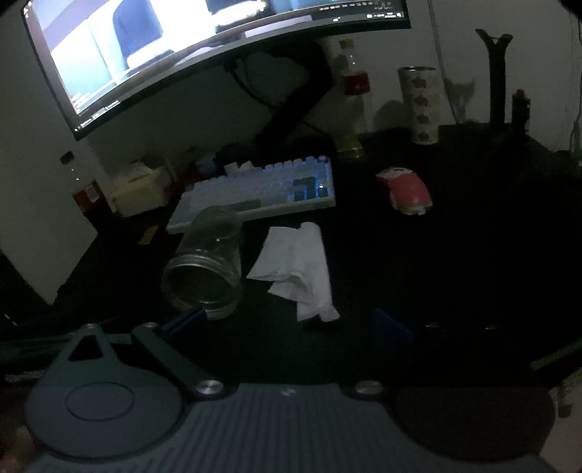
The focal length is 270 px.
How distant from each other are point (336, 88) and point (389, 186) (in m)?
0.343

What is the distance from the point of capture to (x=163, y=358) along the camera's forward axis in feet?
0.212

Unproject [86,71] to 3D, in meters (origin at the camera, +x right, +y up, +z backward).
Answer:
(-0.343, 0.289, -0.298)

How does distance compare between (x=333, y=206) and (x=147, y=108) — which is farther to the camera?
(x=147, y=108)

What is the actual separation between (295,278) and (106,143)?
750mm

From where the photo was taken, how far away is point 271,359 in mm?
250

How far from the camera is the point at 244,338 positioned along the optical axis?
0.915 ft

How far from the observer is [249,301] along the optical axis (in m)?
0.318

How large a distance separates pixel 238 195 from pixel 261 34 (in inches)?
10.98

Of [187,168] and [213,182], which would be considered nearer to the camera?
[213,182]

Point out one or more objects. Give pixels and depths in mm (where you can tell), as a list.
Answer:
- jar (205, 269)
- cloth (299, 271): 299 mm
- red mouse (407, 192): 351 mm
- patterned tumbler (422, 106): 430 mm

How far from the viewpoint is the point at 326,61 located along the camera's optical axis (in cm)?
51.8

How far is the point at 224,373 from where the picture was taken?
248 mm

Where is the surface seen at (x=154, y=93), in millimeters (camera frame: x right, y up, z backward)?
(-212, 235, -350)

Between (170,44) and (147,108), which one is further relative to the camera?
(147,108)

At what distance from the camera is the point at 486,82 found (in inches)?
18.85

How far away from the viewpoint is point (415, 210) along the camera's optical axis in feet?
1.115

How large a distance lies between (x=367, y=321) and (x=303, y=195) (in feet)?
0.786
